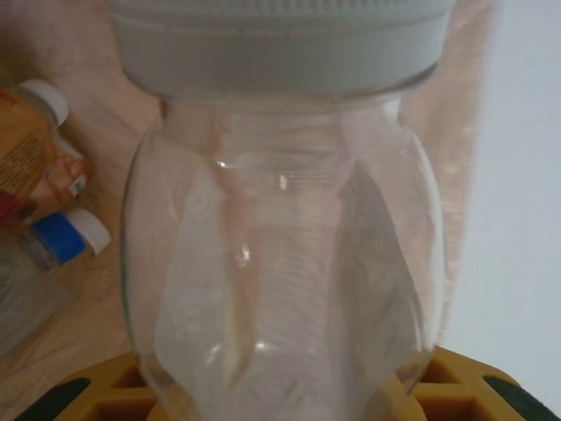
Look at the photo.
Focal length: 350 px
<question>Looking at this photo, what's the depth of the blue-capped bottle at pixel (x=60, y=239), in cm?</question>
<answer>20.7</answer>
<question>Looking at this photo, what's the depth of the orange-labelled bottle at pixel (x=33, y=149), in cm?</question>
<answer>17.7</answer>
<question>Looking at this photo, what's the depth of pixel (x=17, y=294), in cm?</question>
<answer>19.8</answer>
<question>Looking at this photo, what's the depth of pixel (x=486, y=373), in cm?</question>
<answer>6.3</answer>
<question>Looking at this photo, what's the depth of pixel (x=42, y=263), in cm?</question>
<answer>20.5</answer>
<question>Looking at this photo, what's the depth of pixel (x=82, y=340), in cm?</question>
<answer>23.3</answer>
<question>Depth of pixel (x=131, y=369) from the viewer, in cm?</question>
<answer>6.9</answer>
